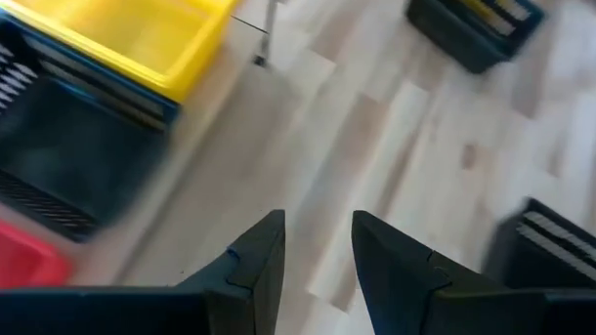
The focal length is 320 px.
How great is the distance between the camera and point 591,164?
403 millimetres

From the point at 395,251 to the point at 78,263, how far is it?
0.896 feet

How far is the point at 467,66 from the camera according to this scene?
413 mm

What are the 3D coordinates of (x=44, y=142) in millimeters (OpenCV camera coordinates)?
(-216, -22, 266)

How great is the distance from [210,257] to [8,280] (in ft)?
0.493

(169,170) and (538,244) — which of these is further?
(538,244)

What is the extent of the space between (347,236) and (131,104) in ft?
0.762

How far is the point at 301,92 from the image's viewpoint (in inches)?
14.31

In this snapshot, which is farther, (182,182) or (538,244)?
(538,244)

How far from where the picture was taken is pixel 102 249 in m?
0.258

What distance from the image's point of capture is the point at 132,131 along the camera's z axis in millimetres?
285

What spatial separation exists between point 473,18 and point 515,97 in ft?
0.407

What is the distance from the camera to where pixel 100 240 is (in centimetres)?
26.1

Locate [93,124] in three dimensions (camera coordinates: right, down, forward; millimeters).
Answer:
(-184, -39, 280)

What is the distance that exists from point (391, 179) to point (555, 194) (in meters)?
0.210

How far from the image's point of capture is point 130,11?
0.310 metres

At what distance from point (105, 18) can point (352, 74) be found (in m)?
0.266

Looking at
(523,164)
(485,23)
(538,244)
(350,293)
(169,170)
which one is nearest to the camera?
(169,170)

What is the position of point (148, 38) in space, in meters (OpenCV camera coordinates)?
(-0.147, -0.126, 0.307)

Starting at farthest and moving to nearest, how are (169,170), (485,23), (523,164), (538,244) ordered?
(485,23) > (523,164) > (538,244) > (169,170)

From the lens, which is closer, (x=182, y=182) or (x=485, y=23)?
(x=182, y=182)

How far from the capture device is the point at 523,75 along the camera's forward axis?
43.4cm

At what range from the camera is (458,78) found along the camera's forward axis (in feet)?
1.351
